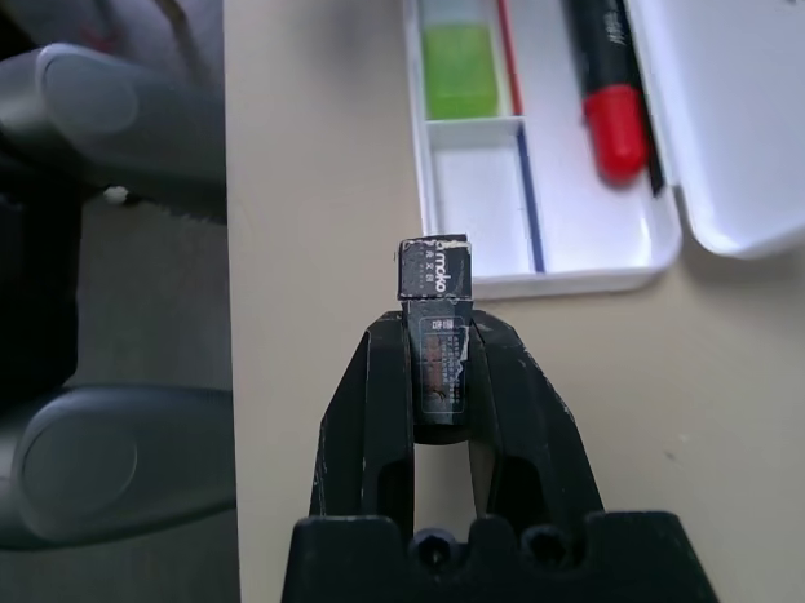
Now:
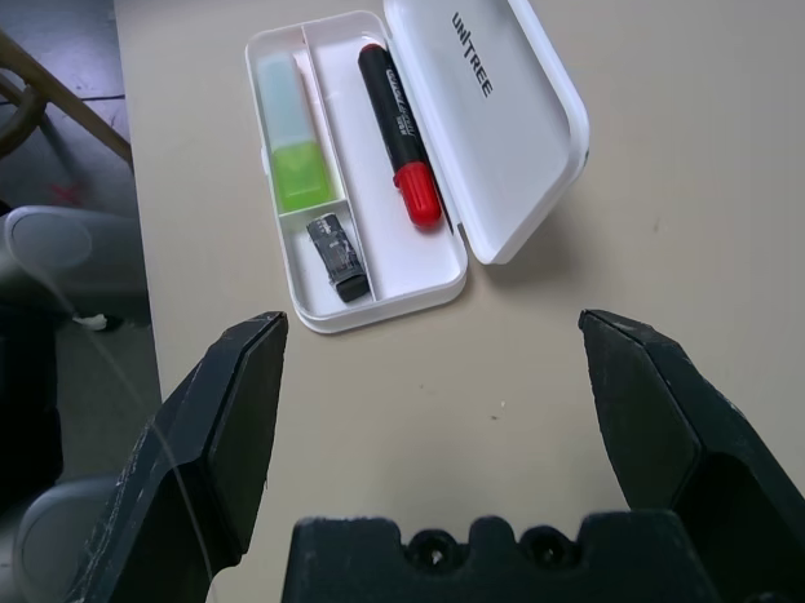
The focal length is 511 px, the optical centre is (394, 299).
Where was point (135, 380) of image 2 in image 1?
[148, 263]
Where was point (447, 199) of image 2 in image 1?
[663, 146]
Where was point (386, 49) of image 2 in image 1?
out of view
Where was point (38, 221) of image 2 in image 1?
[75, 66]
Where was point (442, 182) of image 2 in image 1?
[659, 121]
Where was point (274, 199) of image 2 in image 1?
[418, 97]
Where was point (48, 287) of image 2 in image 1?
[80, 151]
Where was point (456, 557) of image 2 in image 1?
on the gripper
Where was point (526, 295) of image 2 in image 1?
[737, 300]
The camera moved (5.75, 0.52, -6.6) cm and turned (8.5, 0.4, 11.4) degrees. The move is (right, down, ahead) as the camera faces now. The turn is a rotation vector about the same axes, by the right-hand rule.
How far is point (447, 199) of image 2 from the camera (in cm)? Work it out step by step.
In image 1: (663, 146)
Lens distortion: small
With the camera's turn undone = (663, 146) rotated by (-8.5, -0.4, -11.4) degrees = (621, 179)
Disparity in x = 621 - 447 = 174 px
Pixels from centre = 621 - 394 = 227 px
Depth = (focal length * move right - pixels from centre * move ahead) / disparity = (511 * 5.75 - 227 * (-6.6)) / 174 = (2938.25 - (-1498.2)) / 174 = 4436.45 / 174 = 25.5 cm
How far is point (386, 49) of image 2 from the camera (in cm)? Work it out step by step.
In image 1: out of view, so can't triangulate
Estimated depth: about 30.5 cm
